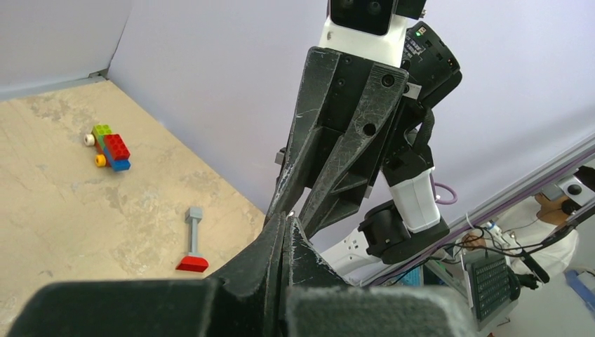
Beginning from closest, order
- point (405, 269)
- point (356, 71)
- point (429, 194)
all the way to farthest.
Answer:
point (356, 71)
point (429, 194)
point (405, 269)

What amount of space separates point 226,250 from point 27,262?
1.259 feet

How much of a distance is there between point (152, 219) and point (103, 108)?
36.2 centimetres

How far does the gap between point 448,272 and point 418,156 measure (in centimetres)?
126.5

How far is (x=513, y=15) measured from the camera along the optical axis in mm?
593

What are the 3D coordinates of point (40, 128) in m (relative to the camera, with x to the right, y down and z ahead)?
(-0.587, -0.095, 0.668)

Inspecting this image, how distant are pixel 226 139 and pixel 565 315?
280.6 cm

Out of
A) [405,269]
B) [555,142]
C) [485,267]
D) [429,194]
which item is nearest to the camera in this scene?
[429,194]

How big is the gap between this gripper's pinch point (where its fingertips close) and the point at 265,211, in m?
0.833

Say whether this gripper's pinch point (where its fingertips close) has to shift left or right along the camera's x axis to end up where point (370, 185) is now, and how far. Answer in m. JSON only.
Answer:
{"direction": "right", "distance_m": 0.059}

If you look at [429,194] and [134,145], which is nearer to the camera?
[429,194]

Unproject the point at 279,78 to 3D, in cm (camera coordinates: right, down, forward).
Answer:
(-5.9, -24.2, 78.7)

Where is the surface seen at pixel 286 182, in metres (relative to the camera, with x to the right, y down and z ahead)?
(-0.009, 0.007, 0.171)

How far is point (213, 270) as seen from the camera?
0.713 meters

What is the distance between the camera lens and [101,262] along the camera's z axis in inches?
22.62

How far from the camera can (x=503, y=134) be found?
2.230 ft

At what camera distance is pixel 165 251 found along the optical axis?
66.9cm

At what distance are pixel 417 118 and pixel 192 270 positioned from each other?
58.4 cm

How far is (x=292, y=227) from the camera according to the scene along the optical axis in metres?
0.123

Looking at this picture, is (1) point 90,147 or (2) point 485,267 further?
(2) point 485,267

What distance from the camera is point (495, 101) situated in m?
0.658

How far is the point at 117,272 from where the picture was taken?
58.0 cm

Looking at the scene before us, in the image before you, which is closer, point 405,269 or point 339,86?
point 339,86

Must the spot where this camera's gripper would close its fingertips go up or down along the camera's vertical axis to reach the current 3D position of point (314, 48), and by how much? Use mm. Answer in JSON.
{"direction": "up", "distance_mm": 104}

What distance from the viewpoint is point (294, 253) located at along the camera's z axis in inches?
3.73

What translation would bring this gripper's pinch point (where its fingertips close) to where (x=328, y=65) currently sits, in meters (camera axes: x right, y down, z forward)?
(0.025, -0.092, 0.045)

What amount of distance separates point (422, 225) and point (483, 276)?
39.9cm
